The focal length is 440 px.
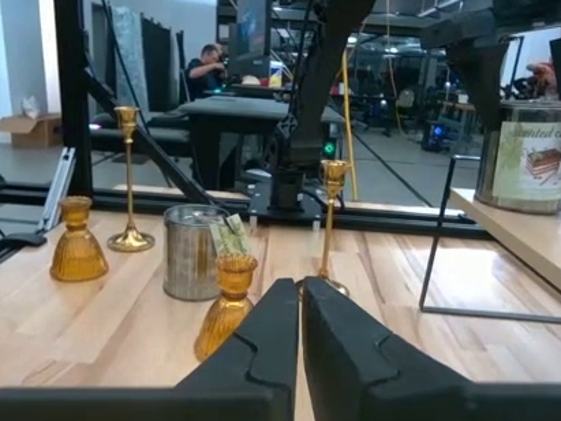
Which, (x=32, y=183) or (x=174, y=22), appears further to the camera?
(x=174, y=22)

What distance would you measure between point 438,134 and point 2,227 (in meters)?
5.554

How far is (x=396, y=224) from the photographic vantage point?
0.773 metres

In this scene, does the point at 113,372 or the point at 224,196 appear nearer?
the point at 113,372

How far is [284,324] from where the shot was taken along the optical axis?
7.7cm

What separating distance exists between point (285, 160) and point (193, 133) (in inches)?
22.84

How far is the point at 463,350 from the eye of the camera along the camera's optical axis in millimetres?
444

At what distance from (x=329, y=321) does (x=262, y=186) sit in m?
0.810

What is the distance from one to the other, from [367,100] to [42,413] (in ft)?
19.247

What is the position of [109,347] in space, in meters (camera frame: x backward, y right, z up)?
(-0.397, -0.158, -0.127)

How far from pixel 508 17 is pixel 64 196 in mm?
650

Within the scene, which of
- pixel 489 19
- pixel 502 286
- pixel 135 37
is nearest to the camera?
pixel 489 19

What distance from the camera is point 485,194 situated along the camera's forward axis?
16.78 inches

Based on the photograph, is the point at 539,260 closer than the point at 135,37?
Yes

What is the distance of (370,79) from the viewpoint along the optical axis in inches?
218.40

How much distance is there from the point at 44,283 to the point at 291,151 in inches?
15.68

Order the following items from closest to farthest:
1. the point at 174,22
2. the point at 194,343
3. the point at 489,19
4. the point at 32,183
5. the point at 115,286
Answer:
the point at 489,19 < the point at 194,343 < the point at 115,286 < the point at 32,183 < the point at 174,22

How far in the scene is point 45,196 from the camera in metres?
0.761

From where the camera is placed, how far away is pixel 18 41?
4.940m

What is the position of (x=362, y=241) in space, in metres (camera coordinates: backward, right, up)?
(-0.722, 0.131, -0.050)

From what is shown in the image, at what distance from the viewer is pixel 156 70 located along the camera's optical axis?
17.063 ft

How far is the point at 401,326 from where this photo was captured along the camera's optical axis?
48.0cm

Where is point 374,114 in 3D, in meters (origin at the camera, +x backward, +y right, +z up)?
(-5.710, 1.187, 1.219)
